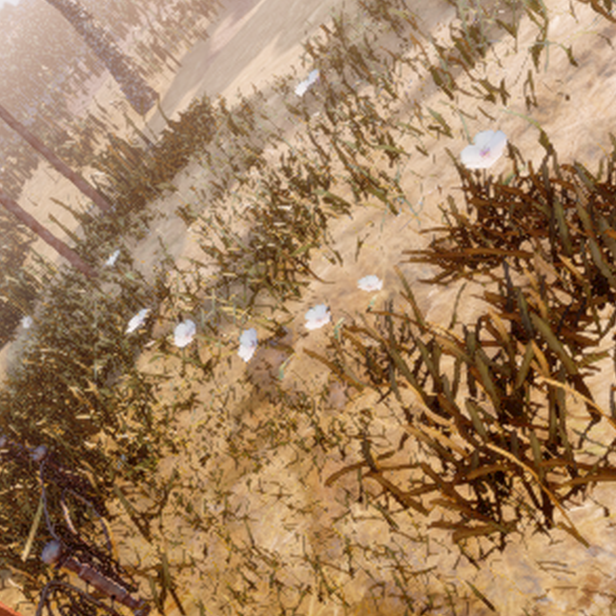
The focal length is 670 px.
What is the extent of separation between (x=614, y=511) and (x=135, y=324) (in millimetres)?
4857

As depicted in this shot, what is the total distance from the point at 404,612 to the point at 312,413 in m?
1.82

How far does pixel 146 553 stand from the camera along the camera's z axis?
4.17 meters

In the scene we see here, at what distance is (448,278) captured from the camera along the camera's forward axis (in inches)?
184

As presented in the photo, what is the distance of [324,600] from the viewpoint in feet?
9.81

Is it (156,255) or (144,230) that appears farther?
(144,230)

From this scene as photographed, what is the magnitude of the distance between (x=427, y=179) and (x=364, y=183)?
63 cm

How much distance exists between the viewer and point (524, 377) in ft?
9.34

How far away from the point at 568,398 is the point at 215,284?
4.38m

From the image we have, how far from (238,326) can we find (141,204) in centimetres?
628

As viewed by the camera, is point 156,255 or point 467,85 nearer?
point 467,85

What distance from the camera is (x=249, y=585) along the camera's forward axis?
3433 millimetres

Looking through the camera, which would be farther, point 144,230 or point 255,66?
point 255,66

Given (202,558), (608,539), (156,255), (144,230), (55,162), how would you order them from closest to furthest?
(608,539) < (202,558) < (156,255) < (144,230) < (55,162)

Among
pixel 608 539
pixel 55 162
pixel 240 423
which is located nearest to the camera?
pixel 608 539

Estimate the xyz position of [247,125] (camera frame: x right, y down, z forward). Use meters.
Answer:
(-0.93, -2.42, 9.96)

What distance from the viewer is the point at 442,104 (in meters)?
5.33

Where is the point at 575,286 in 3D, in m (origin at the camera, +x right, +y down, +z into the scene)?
(1.19, -0.05, 3.51)

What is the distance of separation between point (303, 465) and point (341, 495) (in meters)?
0.45

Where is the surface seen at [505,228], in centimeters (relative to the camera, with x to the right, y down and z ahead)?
(109, -41, 440)

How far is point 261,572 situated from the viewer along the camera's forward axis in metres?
3.33

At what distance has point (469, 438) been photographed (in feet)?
9.05

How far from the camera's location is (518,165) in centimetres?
482
